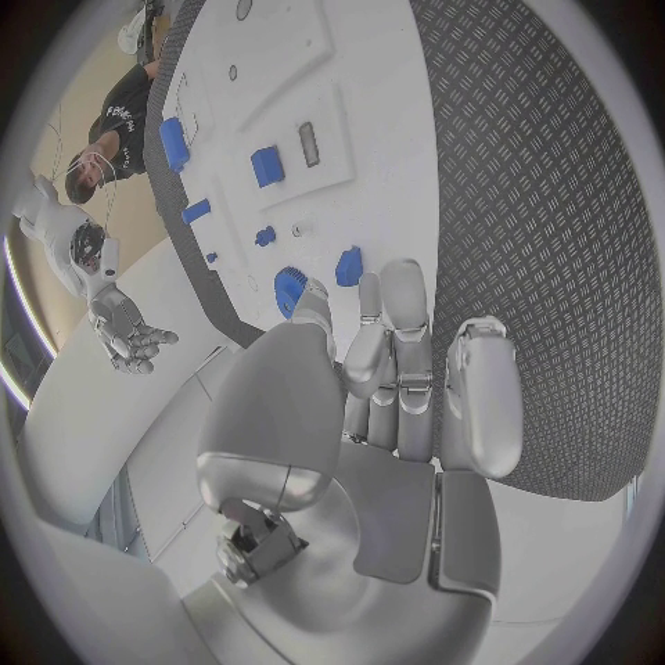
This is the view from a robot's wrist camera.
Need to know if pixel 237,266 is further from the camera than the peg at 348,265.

Yes.

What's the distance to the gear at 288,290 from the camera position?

It's about 18.0 centimeters away.

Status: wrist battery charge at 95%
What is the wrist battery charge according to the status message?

95%

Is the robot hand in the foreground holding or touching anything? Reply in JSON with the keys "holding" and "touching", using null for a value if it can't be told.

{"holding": null, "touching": null}

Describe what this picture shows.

A fisheye view from a robot's wrist shows its silver hand over a table with blue parts on a white surface, with another robot hand and a person in the background.

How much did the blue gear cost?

Can't tell from the photo.

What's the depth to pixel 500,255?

The depth is 8.1 centimeters.

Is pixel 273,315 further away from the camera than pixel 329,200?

Yes.

